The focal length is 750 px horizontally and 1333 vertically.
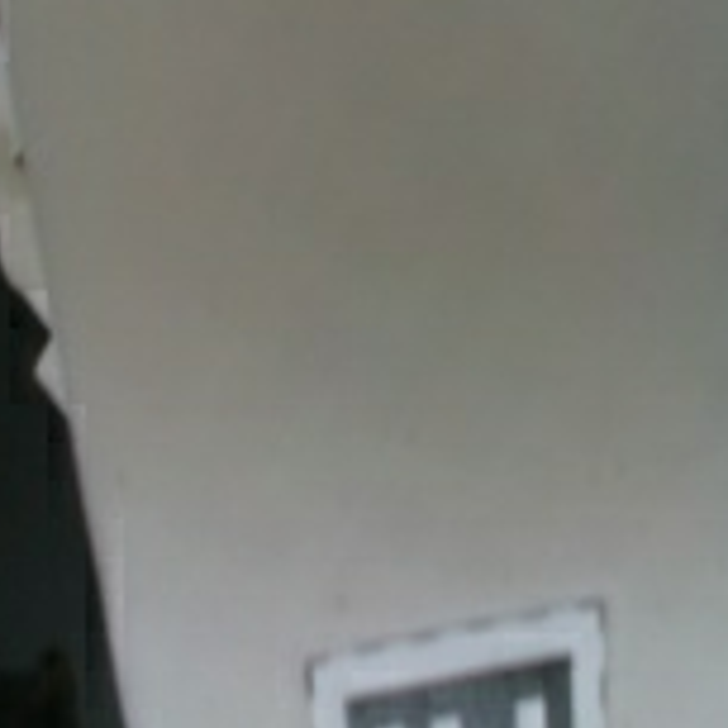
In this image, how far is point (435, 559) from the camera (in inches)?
2.42

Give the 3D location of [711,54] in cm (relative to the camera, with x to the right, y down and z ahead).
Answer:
(2.0, -1.0, 4.3)

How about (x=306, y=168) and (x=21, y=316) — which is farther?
(x=21, y=316)

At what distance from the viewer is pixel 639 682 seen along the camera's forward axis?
0.064 meters

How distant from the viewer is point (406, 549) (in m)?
0.061

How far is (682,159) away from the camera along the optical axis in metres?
0.047

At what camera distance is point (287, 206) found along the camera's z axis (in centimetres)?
4.6

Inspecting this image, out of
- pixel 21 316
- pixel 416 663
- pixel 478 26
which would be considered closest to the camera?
pixel 478 26

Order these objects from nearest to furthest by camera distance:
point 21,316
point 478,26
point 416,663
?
point 478,26 < point 416,663 < point 21,316

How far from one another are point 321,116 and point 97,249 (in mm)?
15

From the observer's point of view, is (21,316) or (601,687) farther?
(21,316)

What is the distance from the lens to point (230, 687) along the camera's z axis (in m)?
0.065

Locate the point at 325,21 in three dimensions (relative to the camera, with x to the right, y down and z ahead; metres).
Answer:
(-0.002, -0.011, 0.043)

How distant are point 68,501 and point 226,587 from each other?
208mm

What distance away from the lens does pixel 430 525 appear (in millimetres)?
61

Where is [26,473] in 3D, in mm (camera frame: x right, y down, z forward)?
(-109, 20, 250)

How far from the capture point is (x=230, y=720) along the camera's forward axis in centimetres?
6.6

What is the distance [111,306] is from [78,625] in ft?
0.773

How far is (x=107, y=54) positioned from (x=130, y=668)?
3.2 cm

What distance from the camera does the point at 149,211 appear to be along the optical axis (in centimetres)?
4.6

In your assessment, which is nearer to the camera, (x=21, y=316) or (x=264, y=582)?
(x=264, y=582)

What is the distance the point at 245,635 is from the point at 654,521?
0.034 meters

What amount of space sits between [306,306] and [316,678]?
0.078 ft
